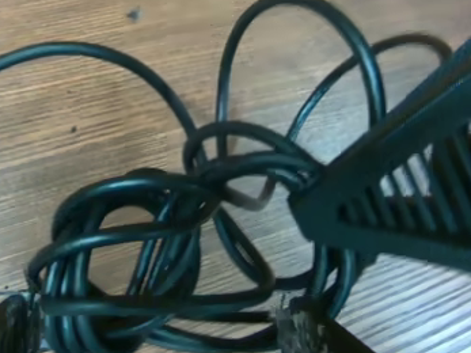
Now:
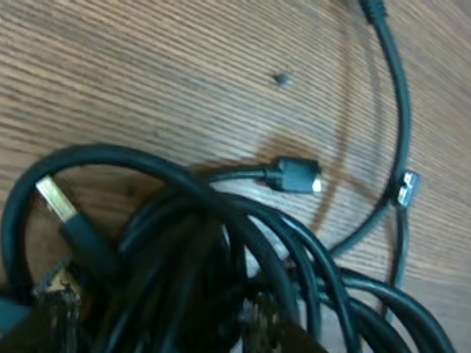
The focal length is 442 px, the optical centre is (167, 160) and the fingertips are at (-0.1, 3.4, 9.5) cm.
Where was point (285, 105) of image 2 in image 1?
[149, 27]
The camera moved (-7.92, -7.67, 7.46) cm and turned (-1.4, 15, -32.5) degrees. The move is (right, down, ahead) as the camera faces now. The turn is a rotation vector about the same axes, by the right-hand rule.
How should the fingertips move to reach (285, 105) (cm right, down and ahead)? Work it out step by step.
Match in image 1: (149, 27)
Lens distortion: small
Without the rotation = (149, 27) rotated by (1.4, -15, 32.5) degrees = (117, -9)
Disparity in x = 117 - 285 = -168 px
Pixels from centre = 117 - 167 = -50 px
Depth = (focal length * move right - pixels from centre * move ahead) / disparity = (442 * (-7.92) - (-50) * 7.46) / (-168) = (-3500.64 - (-373)) / (-168) = -3127.64 / (-168) = 18.6 cm
Right of the camera = (x - centre x) * depth / focal length = (285 - 167) * 18.6 / 442 = 5.0 cm
Down from the camera = (y - centre y) * depth / focal length = (105 - 160) * 18.6 / 442 = -2.3 cm
From the fingertips = (right, down, depth) - fingertips = (5.0, -2.3, 18.6) - (-0.1, 3.4, 9.5) = (5.1, -5.7, 9.1) cm
Between the fingers? no
